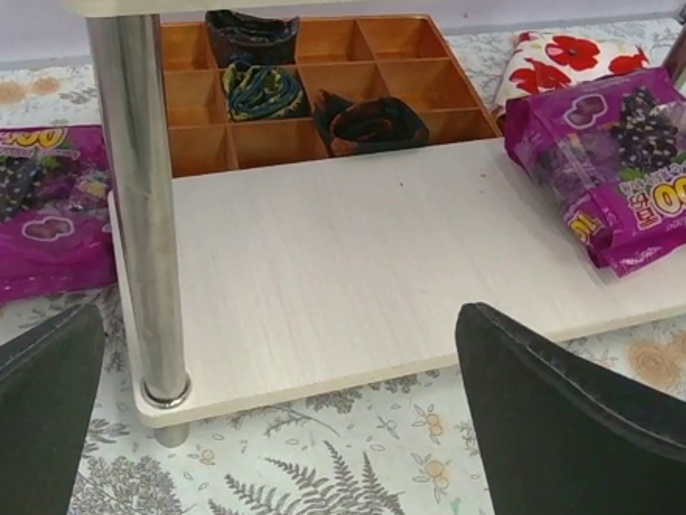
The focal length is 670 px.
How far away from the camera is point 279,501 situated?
1.453 feet

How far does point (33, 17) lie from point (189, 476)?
0.51 metres

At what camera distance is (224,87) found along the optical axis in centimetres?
62.5

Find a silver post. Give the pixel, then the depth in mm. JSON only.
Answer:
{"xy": [137, 203], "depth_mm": 273}

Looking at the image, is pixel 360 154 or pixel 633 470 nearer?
pixel 633 470

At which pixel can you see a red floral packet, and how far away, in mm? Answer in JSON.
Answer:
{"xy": [560, 55], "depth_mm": 776}

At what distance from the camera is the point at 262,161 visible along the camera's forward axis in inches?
24.02

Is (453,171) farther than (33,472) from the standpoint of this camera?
Yes

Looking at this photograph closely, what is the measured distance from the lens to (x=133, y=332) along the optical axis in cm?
42.5

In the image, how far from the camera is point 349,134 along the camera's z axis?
59.6 cm

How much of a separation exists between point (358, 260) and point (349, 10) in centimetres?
42.2

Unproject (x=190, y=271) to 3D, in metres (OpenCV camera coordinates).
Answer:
(-0.108, 0.010, 0.467)

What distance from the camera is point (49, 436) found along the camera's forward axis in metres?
0.11

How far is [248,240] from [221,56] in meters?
0.25

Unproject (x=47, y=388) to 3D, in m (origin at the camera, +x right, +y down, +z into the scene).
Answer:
(-0.050, 0.022, 0.110)

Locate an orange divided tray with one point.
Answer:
(315, 81)

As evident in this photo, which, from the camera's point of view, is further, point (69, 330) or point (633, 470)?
point (69, 330)

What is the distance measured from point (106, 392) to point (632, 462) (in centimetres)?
44.5

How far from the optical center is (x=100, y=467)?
437mm

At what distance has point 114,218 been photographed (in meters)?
0.48
